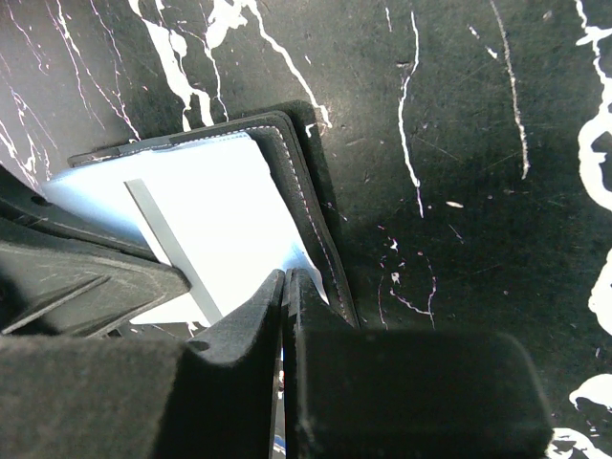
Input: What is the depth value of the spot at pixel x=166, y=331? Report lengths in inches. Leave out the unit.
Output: 10.8
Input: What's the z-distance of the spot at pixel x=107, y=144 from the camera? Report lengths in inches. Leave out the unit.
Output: 7.5
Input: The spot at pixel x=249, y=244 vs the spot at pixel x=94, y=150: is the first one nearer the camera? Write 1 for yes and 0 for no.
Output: 1
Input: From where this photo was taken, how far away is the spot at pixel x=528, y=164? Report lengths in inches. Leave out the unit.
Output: 3.5
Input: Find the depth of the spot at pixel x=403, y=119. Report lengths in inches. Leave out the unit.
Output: 4.0
